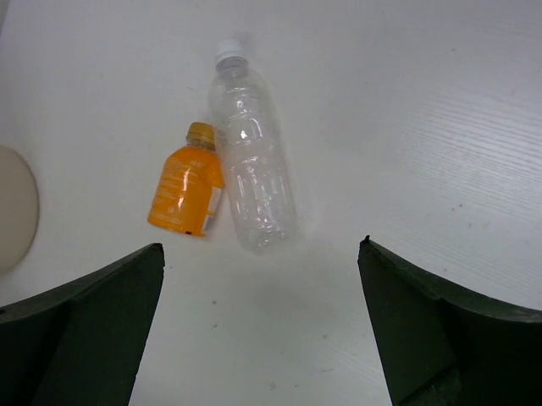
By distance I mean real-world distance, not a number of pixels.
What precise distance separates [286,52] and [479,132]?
0.201m

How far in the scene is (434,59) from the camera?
0.298m

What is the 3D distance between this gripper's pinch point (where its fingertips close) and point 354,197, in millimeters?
195

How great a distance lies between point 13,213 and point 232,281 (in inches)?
13.07

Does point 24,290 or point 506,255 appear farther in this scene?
point 24,290

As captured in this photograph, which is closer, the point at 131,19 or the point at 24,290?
the point at 131,19

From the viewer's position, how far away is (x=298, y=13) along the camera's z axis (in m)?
0.345

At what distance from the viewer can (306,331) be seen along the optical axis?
33.9cm

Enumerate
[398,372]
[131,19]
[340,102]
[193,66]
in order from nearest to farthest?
1. [398,372]
2. [340,102]
3. [193,66]
4. [131,19]

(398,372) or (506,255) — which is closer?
(398,372)

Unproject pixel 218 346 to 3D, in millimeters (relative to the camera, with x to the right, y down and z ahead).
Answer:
(-62, 159, 376)

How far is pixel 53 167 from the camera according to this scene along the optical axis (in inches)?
18.83

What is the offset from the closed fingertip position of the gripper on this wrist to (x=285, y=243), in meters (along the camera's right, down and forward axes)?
(0.019, 0.020, 0.199)

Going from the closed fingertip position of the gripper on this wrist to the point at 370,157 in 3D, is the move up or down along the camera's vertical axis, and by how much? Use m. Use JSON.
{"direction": "up", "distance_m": 0.065}

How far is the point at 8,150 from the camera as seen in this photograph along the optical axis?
49.7cm

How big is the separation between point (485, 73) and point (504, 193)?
0.104 meters

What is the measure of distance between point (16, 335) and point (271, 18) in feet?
1.221

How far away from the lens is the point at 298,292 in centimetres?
34.2

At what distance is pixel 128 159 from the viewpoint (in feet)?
1.401

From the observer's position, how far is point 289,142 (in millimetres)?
348

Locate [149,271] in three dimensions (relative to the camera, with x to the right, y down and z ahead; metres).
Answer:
(-0.049, 0.026, 0.132)

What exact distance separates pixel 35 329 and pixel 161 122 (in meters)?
0.372

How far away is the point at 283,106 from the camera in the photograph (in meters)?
0.350

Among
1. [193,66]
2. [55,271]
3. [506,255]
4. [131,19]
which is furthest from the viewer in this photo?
[55,271]

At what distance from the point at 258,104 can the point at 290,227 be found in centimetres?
12.9

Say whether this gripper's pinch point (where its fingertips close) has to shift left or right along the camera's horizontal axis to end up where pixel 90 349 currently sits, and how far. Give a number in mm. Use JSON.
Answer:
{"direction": "left", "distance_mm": 44}

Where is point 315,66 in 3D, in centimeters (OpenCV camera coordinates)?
(4.3, -14.1, 33.8)
